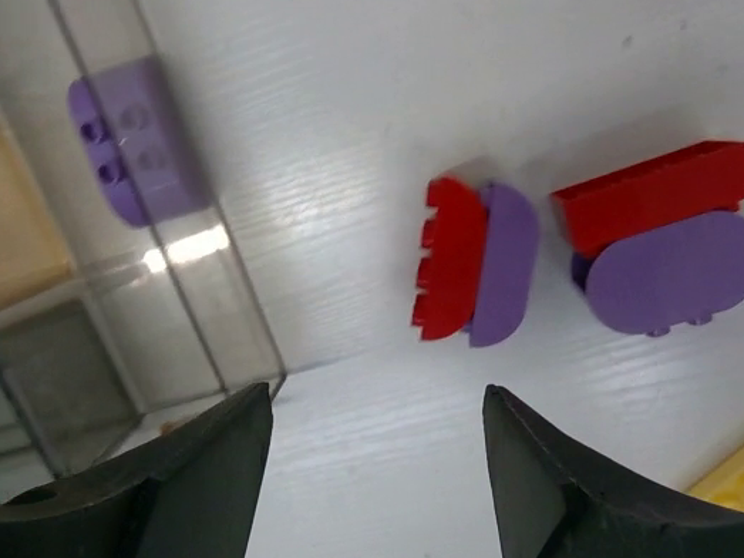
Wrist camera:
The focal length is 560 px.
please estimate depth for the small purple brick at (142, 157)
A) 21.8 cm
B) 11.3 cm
A
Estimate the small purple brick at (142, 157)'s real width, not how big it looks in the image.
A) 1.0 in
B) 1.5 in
B
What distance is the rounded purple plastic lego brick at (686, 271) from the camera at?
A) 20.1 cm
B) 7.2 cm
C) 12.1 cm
A
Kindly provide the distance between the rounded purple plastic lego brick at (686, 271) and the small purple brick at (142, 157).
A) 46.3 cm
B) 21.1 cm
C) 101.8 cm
B
